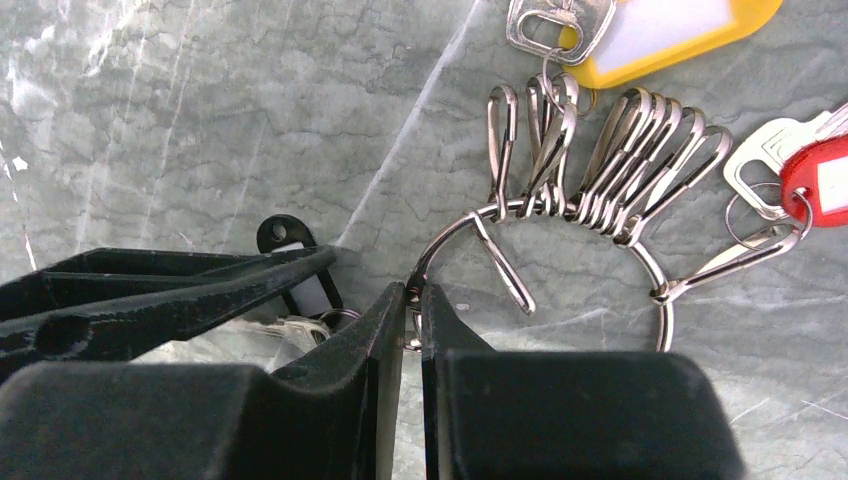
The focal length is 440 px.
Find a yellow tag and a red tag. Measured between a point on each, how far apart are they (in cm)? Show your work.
Yellow tag: pixel (663, 30), depth ≈ 10.4 cm
Red tag: pixel (814, 172), depth ≈ 10.5 cm
Difference across the image ≈ 5.1 cm
Depth difference = 10.5 - 10.4 = 0.1 cm
Straight-line distance = √(difference across the image² + depth difference²) = √(5.1² + 0.1²) = 5.1 cm
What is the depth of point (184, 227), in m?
0.17
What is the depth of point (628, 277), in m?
0.13
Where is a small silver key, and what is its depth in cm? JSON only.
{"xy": [784, 135], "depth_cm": 10.5}
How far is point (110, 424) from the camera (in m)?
0.03
